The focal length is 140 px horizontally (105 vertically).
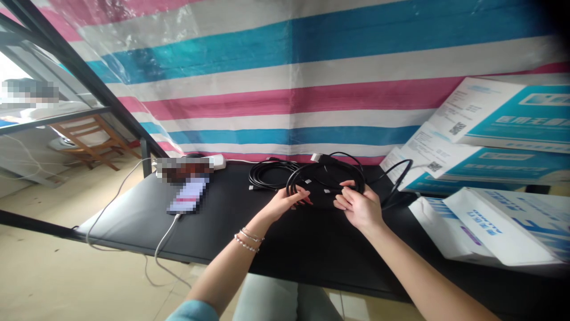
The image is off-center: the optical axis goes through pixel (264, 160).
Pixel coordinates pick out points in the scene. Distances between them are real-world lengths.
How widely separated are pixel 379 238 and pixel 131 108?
2.979 feet

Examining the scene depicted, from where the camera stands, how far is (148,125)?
0.627 m

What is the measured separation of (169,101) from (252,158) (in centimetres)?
34.1

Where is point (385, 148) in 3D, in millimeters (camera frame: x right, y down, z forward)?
(375, -48, 431)

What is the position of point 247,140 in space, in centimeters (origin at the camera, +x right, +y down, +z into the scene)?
(-5.5, -8.8, 47.9)

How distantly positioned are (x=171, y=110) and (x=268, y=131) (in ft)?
0.981

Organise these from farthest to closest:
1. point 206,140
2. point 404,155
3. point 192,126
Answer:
1. point 206,140
2. point 192,126
3. point 404,155

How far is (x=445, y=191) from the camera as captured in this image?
13.53 inches

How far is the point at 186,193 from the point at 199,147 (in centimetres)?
24.6

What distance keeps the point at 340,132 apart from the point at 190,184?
512 mm

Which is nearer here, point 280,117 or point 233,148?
point 280,117

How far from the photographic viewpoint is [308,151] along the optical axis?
47.5cm

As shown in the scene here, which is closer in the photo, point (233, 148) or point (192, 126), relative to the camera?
point (192, 126)

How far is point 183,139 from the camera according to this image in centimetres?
53.1

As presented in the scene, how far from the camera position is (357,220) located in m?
0.247

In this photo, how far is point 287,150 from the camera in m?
0.485

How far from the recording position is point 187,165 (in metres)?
0.471

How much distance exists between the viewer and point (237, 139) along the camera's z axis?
482 mm

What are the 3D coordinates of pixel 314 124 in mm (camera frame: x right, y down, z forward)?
(142, -132, 389)

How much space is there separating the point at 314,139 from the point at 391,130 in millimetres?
195

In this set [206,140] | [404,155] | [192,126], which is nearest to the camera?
[404,155]

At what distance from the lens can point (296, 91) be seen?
0.330 metres

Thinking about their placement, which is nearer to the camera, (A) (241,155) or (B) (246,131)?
(B) (246,131)
